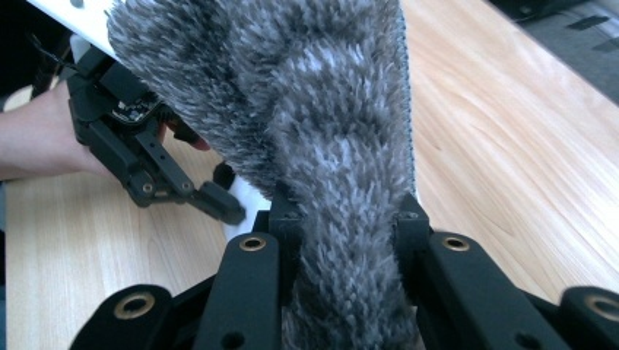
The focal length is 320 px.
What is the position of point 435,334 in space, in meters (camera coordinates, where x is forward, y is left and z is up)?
(0.066, -0.027, -0.033)

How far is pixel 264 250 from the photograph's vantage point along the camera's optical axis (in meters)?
0.071

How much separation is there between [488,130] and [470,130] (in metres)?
0.017

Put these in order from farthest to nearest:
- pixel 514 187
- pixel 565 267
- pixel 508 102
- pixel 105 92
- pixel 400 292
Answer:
pixel 508 102
pixel 514 187
pixel 565 267
pixel 105 92
pixel 400 292

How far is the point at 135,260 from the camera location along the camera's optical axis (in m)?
0.279

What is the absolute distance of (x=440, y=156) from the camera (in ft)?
1.005

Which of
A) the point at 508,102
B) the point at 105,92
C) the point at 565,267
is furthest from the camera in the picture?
the point at 508,102

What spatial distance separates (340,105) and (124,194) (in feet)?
0.977

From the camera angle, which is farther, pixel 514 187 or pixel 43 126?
pixel 514 187

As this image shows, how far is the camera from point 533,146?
0.305 meters

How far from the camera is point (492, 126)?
318 mm

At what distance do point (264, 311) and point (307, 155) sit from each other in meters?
0.041

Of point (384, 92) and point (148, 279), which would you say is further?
point (148, 279)

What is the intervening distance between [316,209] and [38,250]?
1.084 feet

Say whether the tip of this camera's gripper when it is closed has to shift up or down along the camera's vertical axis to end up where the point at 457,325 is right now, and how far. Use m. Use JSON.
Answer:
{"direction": "down", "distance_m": 0.018}

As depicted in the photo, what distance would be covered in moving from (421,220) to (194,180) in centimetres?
27.2

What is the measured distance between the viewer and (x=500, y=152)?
0.999ft

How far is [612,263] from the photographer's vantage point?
25.3 cm

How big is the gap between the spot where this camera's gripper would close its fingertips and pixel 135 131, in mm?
150

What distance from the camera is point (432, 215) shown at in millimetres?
279

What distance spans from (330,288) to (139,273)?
0.257 metres

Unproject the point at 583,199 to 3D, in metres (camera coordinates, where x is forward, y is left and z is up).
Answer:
(0.278, -0.243, -0.021)

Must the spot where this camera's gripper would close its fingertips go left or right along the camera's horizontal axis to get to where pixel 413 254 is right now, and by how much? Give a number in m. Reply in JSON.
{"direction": "right", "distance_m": 0.017}

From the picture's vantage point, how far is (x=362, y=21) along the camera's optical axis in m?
0.081

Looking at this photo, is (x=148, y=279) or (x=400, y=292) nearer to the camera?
(x=400, y=292)

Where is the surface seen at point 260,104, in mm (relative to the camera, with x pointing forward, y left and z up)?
(93, 14, 21)

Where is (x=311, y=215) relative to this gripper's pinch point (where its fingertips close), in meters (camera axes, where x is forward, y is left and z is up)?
(-0.032, 0.008, -0.002)
